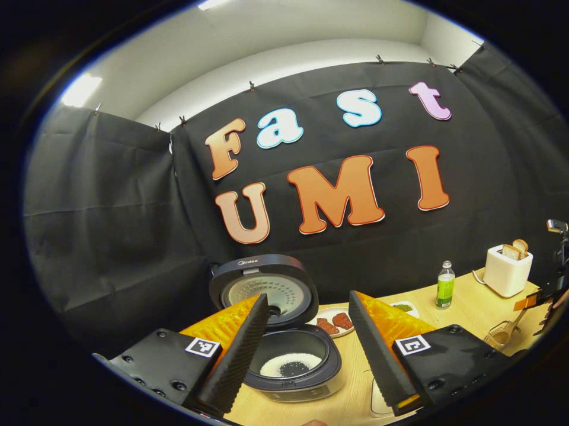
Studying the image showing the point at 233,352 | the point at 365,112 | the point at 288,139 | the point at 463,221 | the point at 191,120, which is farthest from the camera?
the point at 191,120

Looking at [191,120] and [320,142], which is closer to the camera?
[320,142]

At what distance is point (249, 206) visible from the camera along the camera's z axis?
898 millimetres

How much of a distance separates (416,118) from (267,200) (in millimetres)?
794

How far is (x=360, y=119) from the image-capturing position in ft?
2.14

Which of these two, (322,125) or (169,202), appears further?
(169,202)

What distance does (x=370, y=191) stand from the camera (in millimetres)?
654

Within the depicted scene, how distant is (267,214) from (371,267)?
52.3 centimetres

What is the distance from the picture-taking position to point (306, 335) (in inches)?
14.13

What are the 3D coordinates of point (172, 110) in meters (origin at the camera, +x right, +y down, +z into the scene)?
(-0.956, -0.959, 1.152)

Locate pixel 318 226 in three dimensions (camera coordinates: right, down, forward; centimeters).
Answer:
(13.6, 6.4, 74.8)

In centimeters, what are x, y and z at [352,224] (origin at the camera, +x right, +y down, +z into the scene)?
(26.3, 5.0, 69.2)

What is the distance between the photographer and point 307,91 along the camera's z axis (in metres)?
0.75

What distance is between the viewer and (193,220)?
42.16 inches

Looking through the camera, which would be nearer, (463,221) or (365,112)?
(463,221)

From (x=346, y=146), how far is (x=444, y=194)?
0.45 m

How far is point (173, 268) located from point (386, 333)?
999 mm

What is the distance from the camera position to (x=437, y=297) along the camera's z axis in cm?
39.6

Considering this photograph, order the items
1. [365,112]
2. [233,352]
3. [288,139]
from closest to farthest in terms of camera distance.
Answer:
[233,352] → [365,112] → [288,139]

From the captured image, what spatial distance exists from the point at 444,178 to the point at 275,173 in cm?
71.9

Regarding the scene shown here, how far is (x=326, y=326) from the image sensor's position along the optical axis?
53.4cm

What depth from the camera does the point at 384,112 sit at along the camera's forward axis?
23.98 inches

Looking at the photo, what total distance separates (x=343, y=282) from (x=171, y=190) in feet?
3.62
